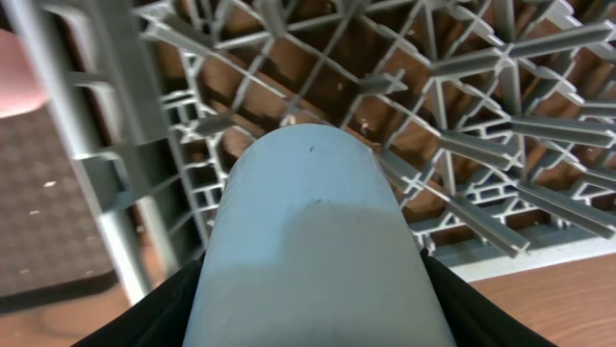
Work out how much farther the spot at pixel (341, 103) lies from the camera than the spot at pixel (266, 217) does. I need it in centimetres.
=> 16 centimeters.
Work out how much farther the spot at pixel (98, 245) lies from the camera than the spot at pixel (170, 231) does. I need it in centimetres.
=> 6 centimeters.
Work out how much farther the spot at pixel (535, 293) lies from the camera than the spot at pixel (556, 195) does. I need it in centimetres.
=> 7 centimeters.
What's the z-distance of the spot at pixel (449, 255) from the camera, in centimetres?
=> 26 centimeters.
